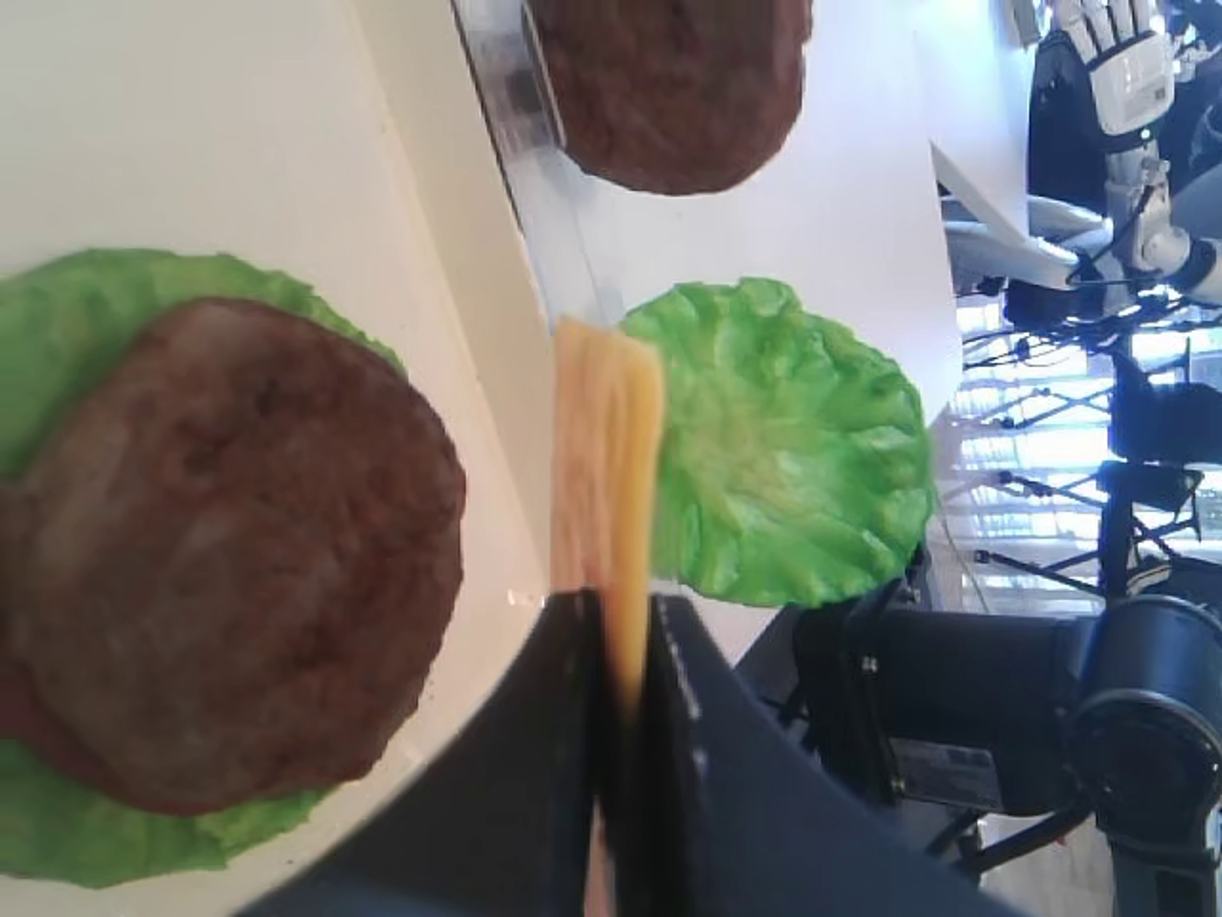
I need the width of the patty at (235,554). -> approximately 8.5 cm
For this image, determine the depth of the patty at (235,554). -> approximately 16.5 cm
